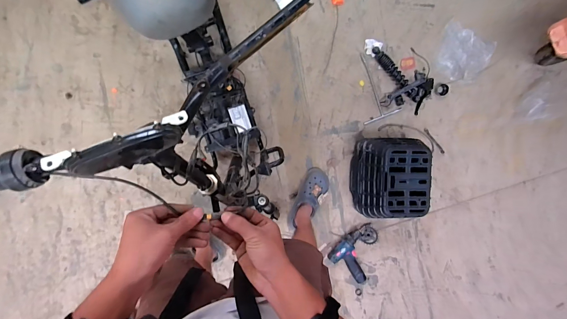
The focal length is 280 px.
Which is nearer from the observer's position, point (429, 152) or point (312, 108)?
point (429, 152)

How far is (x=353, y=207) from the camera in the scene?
4.077 feet

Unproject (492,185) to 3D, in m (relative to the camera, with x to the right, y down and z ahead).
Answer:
(0.966, 0.118, 1.309)

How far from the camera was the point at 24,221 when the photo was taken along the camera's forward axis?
114.0 cm

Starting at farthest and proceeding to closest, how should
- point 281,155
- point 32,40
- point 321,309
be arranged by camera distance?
1. point 32,40
2. point 281,155
3. point 321,309

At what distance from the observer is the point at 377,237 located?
123.8 centimetres

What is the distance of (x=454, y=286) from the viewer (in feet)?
4.33

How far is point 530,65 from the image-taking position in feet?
4.14

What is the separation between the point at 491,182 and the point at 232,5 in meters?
1.39

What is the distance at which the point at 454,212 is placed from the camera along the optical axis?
51.46 inches

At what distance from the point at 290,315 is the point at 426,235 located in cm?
112.9

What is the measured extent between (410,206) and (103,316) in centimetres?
99.8

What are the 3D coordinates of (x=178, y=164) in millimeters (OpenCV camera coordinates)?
(-165, 8, 445)

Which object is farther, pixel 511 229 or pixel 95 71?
pixel 511 229

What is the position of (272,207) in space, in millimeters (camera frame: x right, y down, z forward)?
(-38, 172, 1011)

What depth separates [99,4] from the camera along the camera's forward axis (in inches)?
44.54

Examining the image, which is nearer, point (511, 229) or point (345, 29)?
point (345, 29)

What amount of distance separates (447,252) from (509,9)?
1.13 metres

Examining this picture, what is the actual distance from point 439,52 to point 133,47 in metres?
1.29

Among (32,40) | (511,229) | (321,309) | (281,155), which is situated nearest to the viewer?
(321,309)

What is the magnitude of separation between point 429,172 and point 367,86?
43.8cm

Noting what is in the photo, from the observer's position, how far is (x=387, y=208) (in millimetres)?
1033

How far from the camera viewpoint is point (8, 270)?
114.6cm
